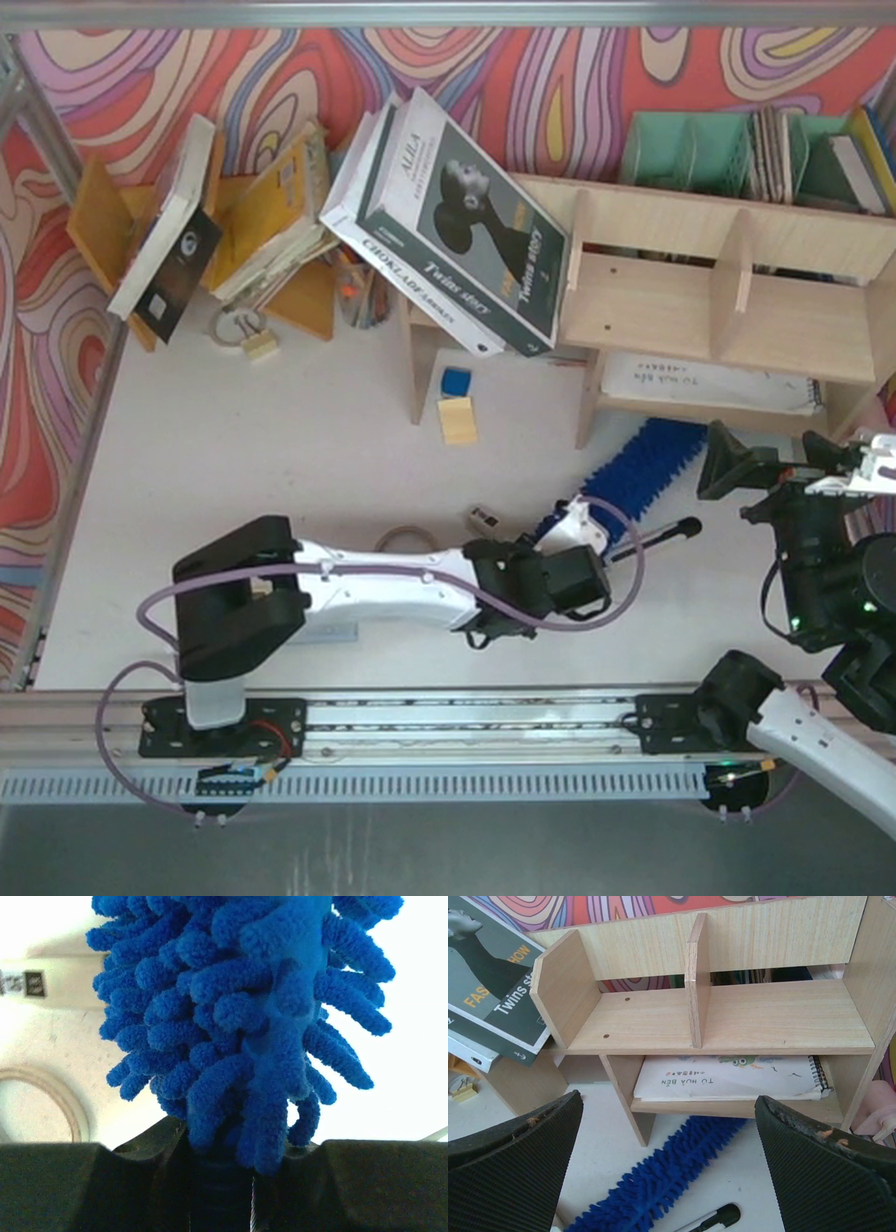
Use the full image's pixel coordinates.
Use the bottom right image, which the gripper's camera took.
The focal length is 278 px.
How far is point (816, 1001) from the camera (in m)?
0.356
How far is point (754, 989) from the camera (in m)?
0.401
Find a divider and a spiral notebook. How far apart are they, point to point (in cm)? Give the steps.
Divider: pixel (694, 980), depth ≈ 27.2 cm
Spiral notebook: pixel (728, 1079), depth ≈ 43.3 cm
Difference in the image plane ≈ 12.4 cm
Depth difference = 43.3 - 27.2 = 16.1 cm
Total distance = sqrt(difference in the image plane^2 + depth difference^2) = sqrt(12.4^2 + 16.1^2) = 20.3 cm
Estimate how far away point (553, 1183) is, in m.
0.115
